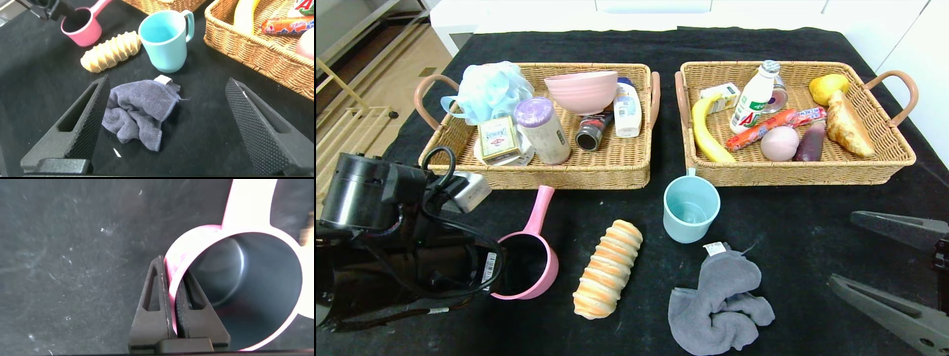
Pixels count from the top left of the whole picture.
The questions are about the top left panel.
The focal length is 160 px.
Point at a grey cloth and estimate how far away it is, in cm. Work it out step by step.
Location: (140, 113)
Opposite edges: (121, 142), (161, 75)
Size in the image = sqrt((161 - 121)^2 + (142 - 75)^2) = 78 px
Real size: about 13.6 cm
Depth = focal length * real size / size in the image = 160 * 13.6 / 78 = 27.9 cm
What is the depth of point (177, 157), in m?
0.248
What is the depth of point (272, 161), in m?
0.075
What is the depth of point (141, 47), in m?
0.378
